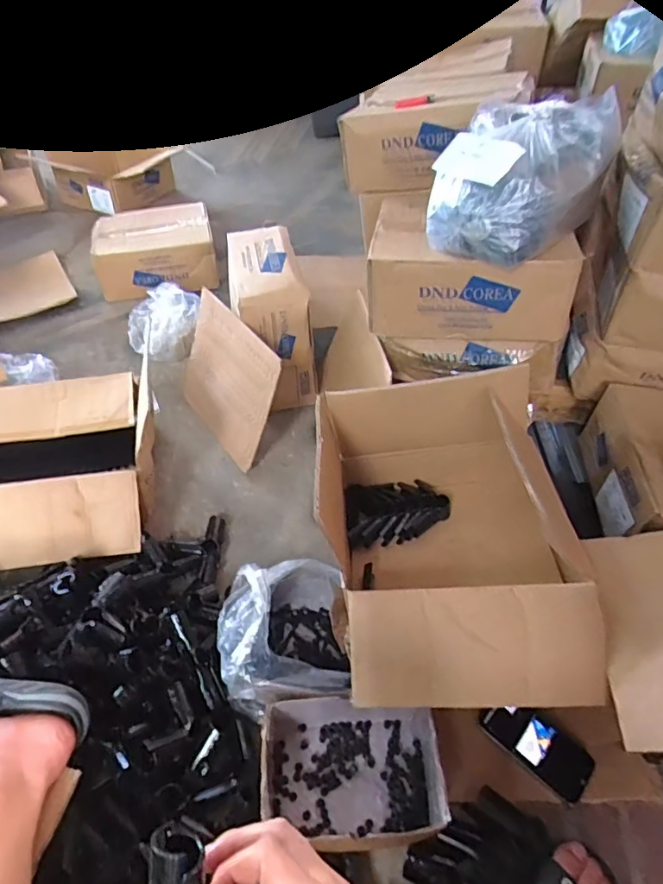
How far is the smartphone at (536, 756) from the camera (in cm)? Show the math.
Edge pixels: (482, 711), (582, 797)
True span across the view ≈ 17.6 cm
Span in pixels = √((582 - 482)² + (797 - 711)²) = 132 px
Focal length ≈ 520 px
Depth = focal length · true span / span in pixels = 520 · 17.6 / 132 = 69.3 cm
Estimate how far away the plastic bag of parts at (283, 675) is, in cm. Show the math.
Edge pixels: (258, 566), (258, 723)
True span across the view ≈ 22.3 cm
Span in pixels = 723 - 566 = 157 px
Depth = focal length · true span / span in pixels = 520 · 22.3 / 157 = 73.9 cm
